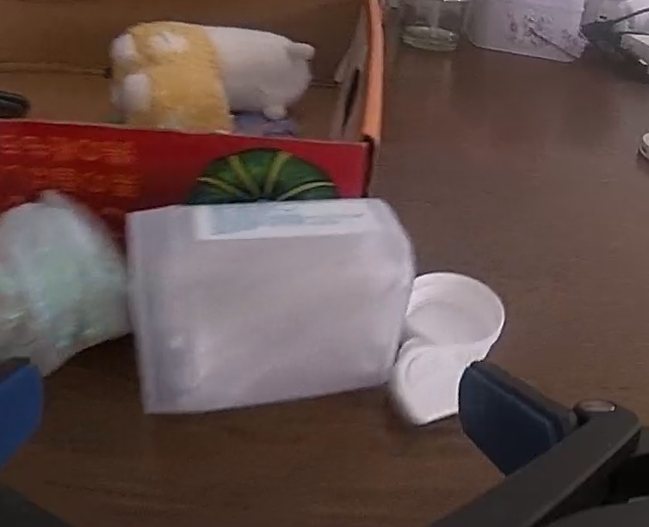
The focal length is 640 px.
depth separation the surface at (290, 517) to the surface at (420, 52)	0.354 metres.
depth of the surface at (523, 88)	0.490 metres.
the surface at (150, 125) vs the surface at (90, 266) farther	The surface at (150, 125).
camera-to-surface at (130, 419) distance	0.208 metres.
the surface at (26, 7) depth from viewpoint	0.420 metres.
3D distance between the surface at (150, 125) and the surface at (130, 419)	0.155 metres.
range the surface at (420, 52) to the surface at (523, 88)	0.102 metres.
